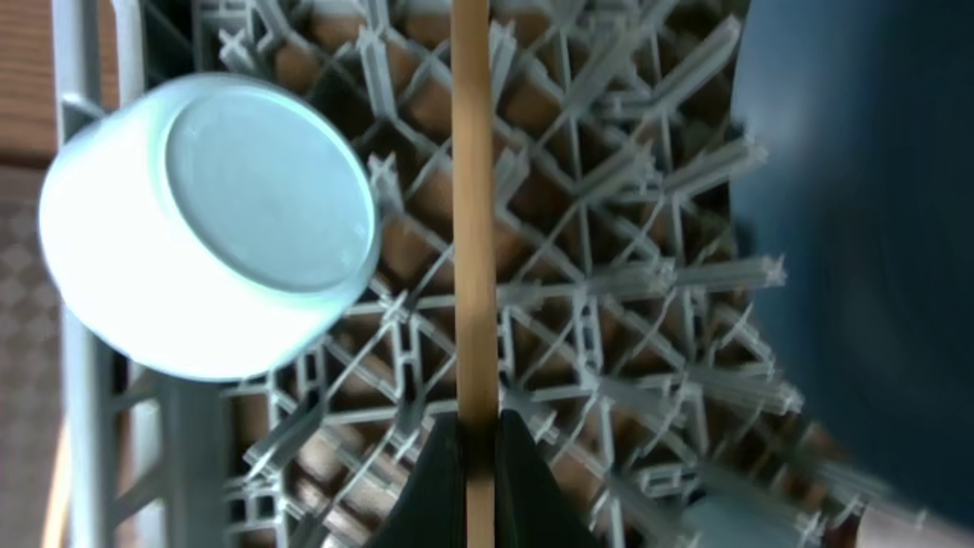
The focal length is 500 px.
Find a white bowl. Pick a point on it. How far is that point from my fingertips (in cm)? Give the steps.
Where the fingertips would meet: at (481, 453), depth: about 9.5 cm
White bowl: at (210, 215), depth: about 15.5 cm
Forward = object depth - fingertip depth = 15.5 - 9.5 = 6.0 cm
Right of the fingertips: about -8.6 cm
Down from the fingertips: about -5.3 cm
Distance = sqrt(forward^2 + right^2 + down^2) = sqrt(6.0^2 + (-8.6)^2 + (-5.3)^2) = 11.7 cm
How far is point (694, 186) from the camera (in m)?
0.26
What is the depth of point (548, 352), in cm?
27.2
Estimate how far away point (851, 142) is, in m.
0.20
